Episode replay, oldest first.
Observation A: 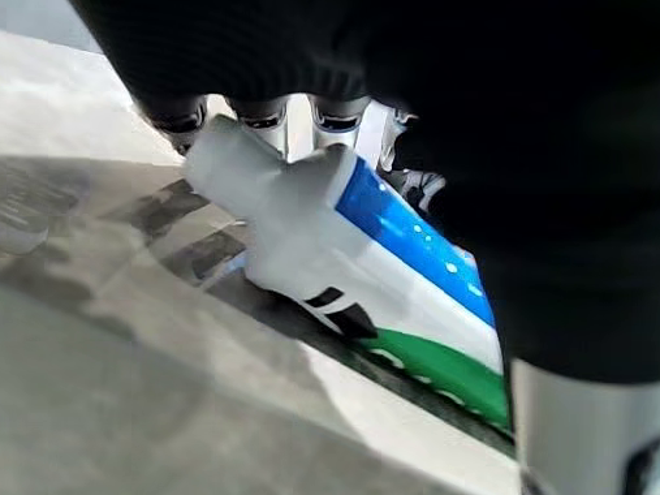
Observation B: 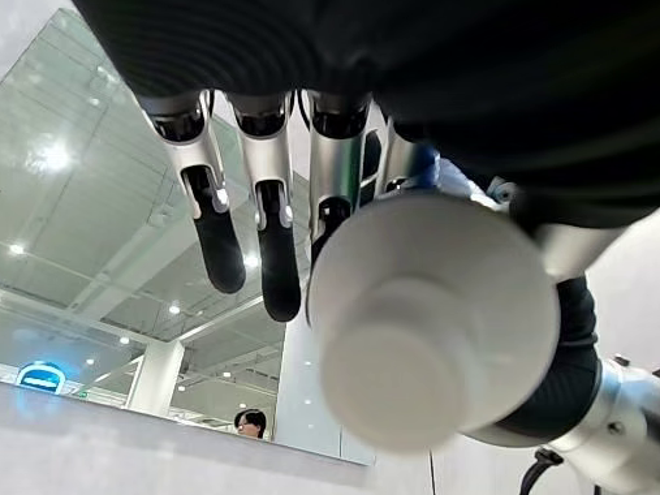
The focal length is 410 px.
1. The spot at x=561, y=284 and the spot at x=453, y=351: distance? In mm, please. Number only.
110
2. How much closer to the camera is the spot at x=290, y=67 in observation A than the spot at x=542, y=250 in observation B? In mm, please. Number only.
23
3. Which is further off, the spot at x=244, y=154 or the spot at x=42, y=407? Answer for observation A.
spot at x=244, y=154
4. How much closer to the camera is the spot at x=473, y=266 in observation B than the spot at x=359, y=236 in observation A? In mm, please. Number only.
40
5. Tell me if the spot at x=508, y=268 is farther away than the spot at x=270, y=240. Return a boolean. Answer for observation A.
false
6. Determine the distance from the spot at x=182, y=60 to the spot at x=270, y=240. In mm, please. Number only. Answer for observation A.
63
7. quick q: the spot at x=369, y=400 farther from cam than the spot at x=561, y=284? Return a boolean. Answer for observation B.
false
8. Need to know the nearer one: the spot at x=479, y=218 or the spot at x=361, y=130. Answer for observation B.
spot at x=479, y=218
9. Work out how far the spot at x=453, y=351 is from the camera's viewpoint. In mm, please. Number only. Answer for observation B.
89
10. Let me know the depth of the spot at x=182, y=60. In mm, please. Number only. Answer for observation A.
82
